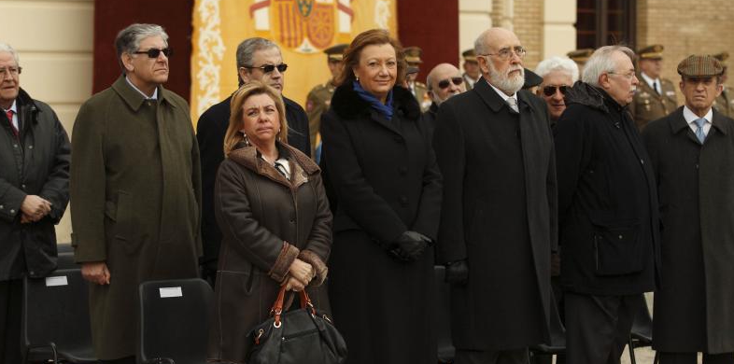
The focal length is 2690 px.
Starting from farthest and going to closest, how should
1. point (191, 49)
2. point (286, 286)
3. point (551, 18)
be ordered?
point (551, 18)
point (191, 49)
point (286, 286)

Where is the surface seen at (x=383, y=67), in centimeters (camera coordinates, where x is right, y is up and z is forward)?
(7, 50, 1189)

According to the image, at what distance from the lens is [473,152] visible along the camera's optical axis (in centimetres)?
1236

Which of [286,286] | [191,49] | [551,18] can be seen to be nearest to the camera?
[286,286]

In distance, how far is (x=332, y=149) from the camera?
1176 centimetres

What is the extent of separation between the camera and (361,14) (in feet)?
83.2

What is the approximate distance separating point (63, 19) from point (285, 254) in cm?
1423

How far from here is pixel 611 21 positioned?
1497 inches

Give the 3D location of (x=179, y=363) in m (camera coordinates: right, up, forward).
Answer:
(-0.85, -0.82, 12.21)

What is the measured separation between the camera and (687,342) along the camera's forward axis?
13.0m

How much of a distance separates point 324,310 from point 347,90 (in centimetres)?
117

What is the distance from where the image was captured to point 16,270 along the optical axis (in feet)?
42.0

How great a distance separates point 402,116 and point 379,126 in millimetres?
207

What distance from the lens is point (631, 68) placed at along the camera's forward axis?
12876 mm

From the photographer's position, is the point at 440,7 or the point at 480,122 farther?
the point at 440,7

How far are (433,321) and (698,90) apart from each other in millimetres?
2073

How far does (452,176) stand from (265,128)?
139 centimetres

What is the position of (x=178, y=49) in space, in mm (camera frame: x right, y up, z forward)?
(-1713, 1212, 24535)

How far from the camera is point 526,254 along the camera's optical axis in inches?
487

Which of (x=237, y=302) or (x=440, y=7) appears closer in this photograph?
(x=237, y=302)

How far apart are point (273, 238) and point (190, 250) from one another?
1491 millimetres

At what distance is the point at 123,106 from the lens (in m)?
12.1

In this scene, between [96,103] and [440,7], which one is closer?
[96,103]
